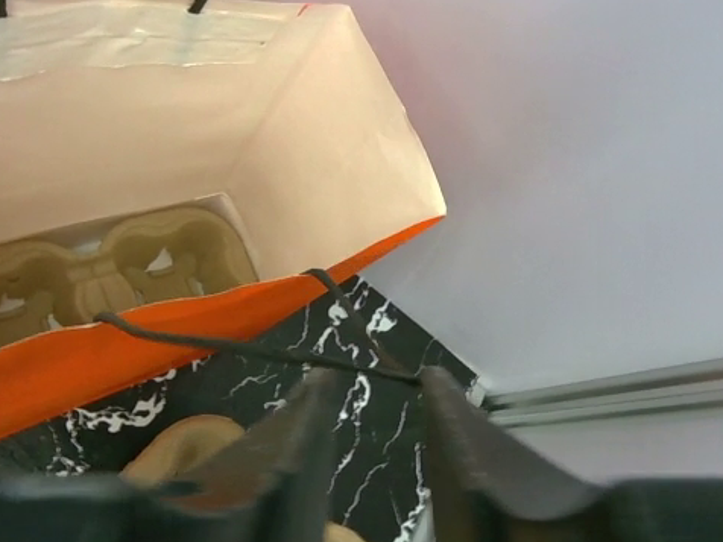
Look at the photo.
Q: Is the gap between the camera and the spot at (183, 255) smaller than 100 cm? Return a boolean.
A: True
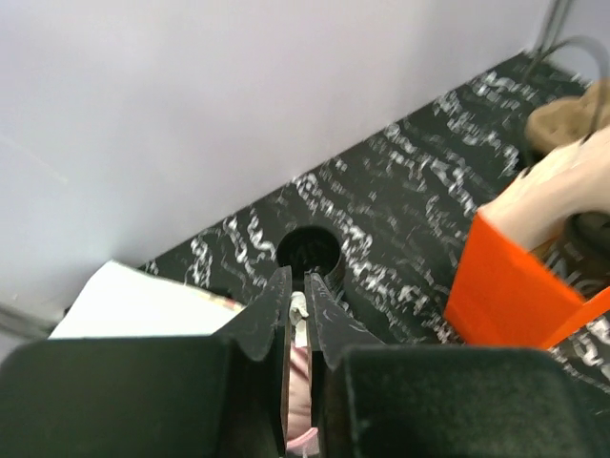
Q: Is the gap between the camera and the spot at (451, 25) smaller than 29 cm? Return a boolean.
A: False
